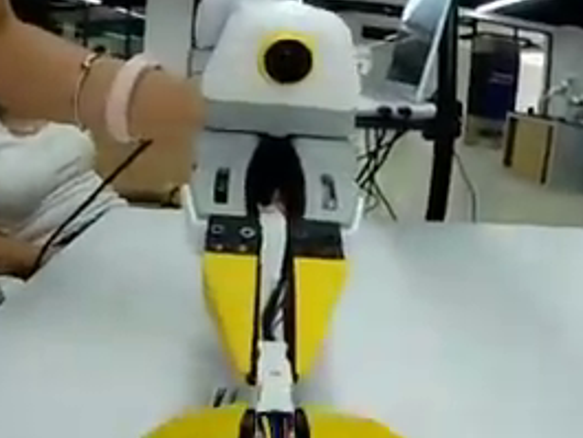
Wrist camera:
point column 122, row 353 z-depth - 29.0 cm
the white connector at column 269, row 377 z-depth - 14.6 cm
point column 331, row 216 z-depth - 20.7 cm
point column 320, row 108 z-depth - 22.3 cm
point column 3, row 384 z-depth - 23.5 cm
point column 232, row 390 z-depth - 26.6 cm
